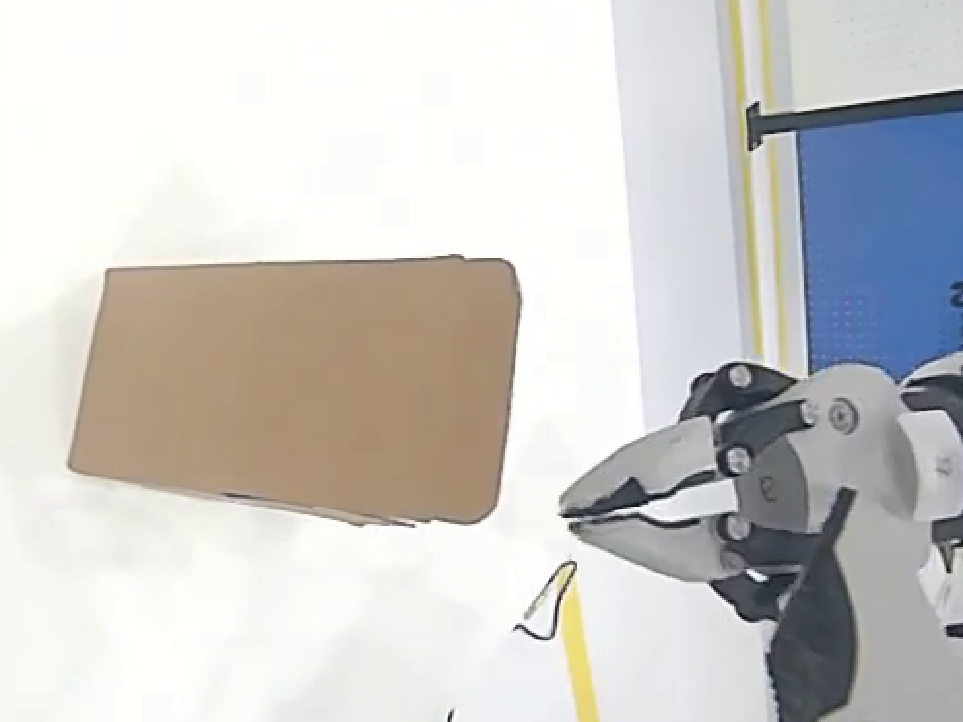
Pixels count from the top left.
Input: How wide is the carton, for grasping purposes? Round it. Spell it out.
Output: Eight centimetres.
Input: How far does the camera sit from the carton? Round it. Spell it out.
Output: Thirty centimetres.
